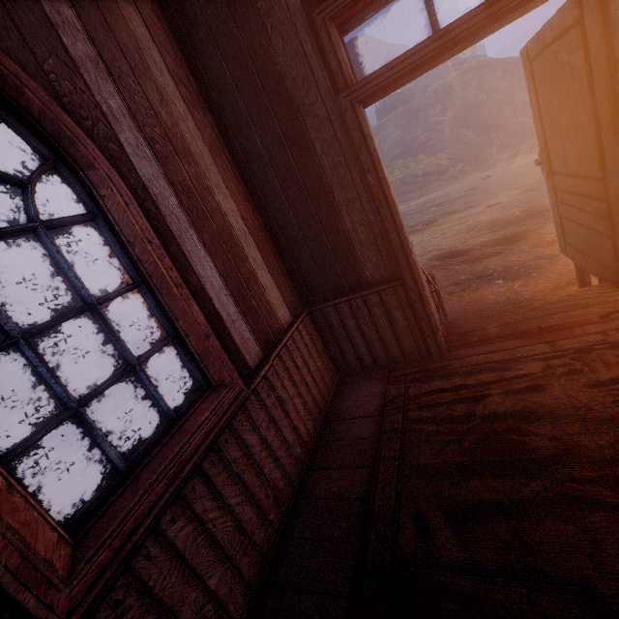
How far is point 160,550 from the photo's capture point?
1.31 metres

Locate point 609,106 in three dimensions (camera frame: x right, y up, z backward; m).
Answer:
(1.93, 1.30, -1.99)

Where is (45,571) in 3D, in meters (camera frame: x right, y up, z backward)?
(-0.82, -0.82, -0.97)

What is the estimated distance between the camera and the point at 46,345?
82.6ft

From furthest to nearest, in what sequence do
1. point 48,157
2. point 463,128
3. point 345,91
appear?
point 463,128
point 345,91
point 48,157

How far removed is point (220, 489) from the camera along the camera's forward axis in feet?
5.42

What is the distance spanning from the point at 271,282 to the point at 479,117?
111ft

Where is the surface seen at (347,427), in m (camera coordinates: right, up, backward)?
(0.32, -0.98, -2.57)

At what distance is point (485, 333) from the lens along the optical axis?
283cm

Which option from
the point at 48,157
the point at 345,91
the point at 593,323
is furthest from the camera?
the point at 593,323

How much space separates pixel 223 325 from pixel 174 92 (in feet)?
5.79

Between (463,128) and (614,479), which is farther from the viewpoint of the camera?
(463,128)

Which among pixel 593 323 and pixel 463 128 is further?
pixel 463 128

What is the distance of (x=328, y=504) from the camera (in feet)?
6.55

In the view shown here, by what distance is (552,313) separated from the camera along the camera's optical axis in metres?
2.67

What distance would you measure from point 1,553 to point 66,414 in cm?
42

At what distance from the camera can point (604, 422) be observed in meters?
1.69

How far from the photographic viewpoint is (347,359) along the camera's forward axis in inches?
126

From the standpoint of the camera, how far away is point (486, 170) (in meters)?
20.0

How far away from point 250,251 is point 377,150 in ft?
4.27

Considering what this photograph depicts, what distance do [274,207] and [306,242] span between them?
419 mm

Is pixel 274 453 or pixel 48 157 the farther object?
pixel 274 453

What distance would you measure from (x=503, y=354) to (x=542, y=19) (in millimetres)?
121478
